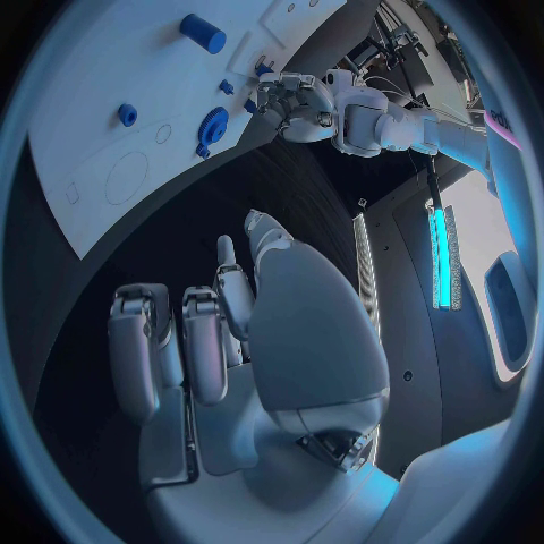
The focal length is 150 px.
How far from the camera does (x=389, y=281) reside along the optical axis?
1389 mm

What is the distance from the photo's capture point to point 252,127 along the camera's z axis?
37.6 centimetres

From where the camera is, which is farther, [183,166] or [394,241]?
[394,241]

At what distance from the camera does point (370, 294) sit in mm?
1528

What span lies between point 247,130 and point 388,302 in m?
1.71

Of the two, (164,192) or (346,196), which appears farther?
(346,196)

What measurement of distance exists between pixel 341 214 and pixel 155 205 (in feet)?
8.47

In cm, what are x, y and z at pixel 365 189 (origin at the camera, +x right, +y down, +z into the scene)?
(177.5, -121.2, 231.1)

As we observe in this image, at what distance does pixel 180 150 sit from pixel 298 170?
1.79 meters

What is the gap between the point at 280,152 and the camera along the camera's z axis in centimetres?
151.7

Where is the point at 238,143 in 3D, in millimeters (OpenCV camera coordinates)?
(-90, -310, 390)

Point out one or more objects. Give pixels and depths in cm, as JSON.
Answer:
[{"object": "gear", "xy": [212, 124], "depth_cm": 18.9}]

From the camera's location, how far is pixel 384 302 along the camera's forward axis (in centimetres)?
132.8

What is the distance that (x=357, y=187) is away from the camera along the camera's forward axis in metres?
2.37

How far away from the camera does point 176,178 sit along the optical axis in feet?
0.82

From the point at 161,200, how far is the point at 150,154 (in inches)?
5.04

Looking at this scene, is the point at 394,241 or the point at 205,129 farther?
the point at 394,241

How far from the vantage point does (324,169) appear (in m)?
2.51
